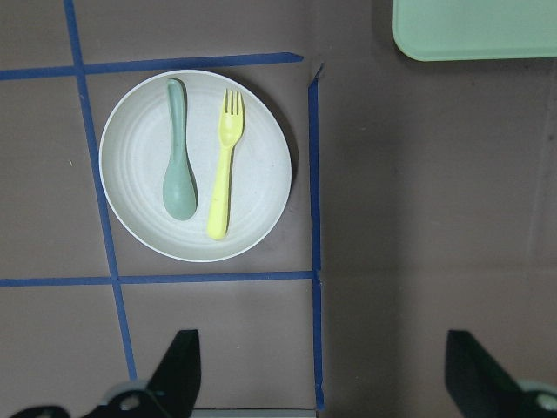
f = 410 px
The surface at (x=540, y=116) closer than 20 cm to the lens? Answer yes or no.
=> No
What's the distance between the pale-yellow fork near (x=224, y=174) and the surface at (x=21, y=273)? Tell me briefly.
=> Just about 28.2 cm.
